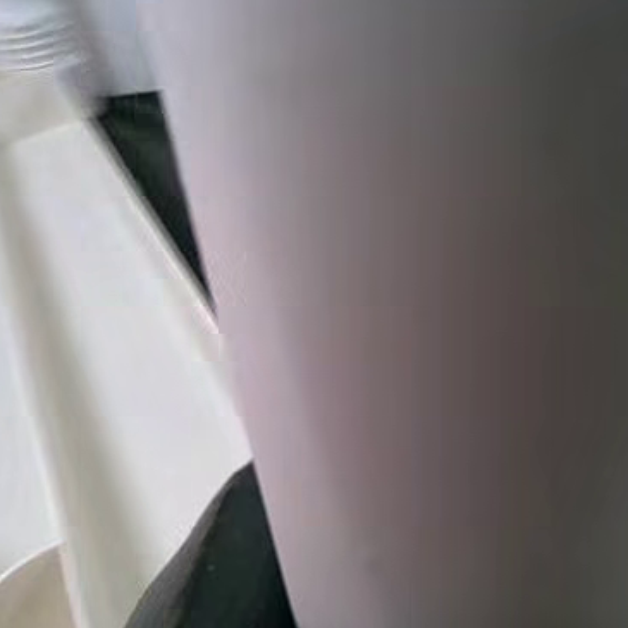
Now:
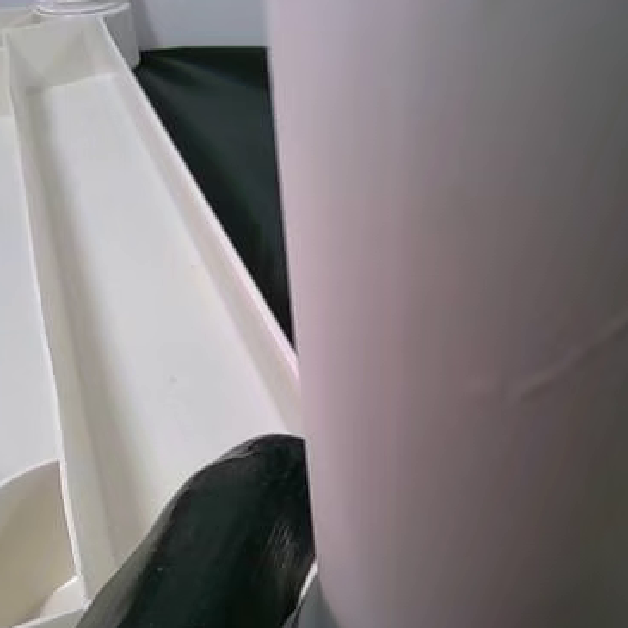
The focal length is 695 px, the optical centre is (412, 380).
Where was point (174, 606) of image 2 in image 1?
on the gripper
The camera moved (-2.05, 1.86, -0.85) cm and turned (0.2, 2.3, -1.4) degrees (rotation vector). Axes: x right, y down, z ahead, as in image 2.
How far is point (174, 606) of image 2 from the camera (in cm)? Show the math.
Match in image 1: it moves with the camera, so can't triangulate
Depth: about 5.9 cm
